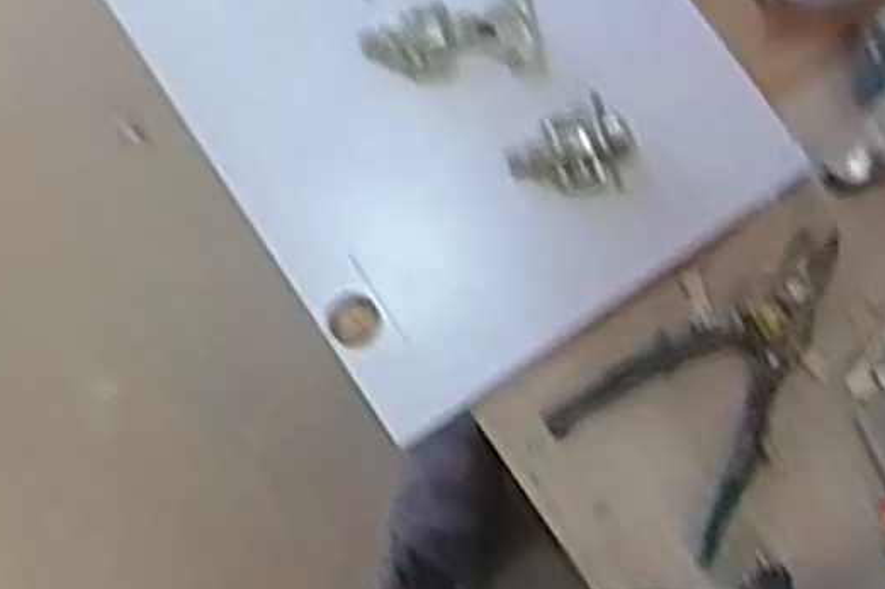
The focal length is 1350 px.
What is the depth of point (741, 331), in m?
0.92
